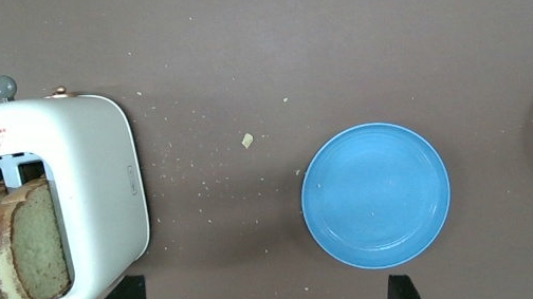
Based on the wrist camera, what up or down move of the end effector aligns it with the toaster? I need it in m.
=> up 0.030 m
Are the gripper fingertips closer than 0.2 m to the slice @ (23, 236)?
=> no
Quick check: fingertips to the blue plate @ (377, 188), along the approach axis, how far? I need it in m.
=> 0.395 m
How far in front of the tool tip does the toaster sit along the gripper's axis, ignoring sideways offset? I need it in m.
=> 0.246 m
My fingers vs the toaster: how far apart, left to right? I need it in m.
=> left 0.211 m
